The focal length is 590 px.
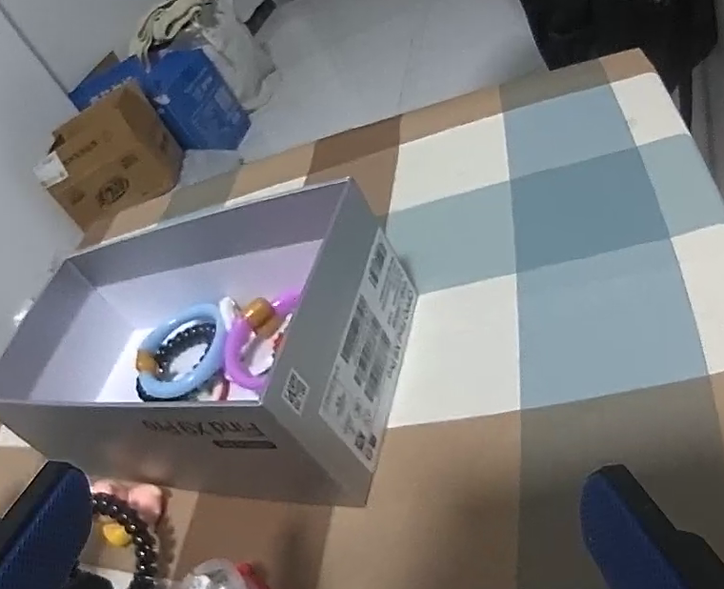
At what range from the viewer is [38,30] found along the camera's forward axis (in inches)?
48.56

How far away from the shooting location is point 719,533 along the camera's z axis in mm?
127

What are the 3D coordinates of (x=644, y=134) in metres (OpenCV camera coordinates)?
(0.133, -0.075, 0.246)

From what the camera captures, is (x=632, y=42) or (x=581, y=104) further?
(x=632, y=42)

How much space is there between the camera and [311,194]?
8.55 inches

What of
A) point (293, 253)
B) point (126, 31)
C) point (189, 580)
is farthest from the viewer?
point (126, 31)

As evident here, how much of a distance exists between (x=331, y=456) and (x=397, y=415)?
42 mm

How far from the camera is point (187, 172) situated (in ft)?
4.133

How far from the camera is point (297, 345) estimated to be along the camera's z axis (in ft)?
0.543

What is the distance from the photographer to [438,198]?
0.936 ft

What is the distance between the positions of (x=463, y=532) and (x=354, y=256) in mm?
97

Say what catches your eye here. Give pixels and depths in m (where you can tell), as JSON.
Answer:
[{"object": "purple bangle", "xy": [240, 344]}, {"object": "blue bangle", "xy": [190, 314]}, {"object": "grey box", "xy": [76, 425], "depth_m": 0.203}]

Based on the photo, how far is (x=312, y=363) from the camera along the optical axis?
171mm

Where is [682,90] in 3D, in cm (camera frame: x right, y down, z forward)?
(34.0, -21.5, 52.8)

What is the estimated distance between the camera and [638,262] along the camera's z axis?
202 mm

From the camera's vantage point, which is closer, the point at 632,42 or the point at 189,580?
the point at 189,580

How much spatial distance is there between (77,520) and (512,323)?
0.164 metres

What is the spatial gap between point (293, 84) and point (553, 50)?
1.315 metres
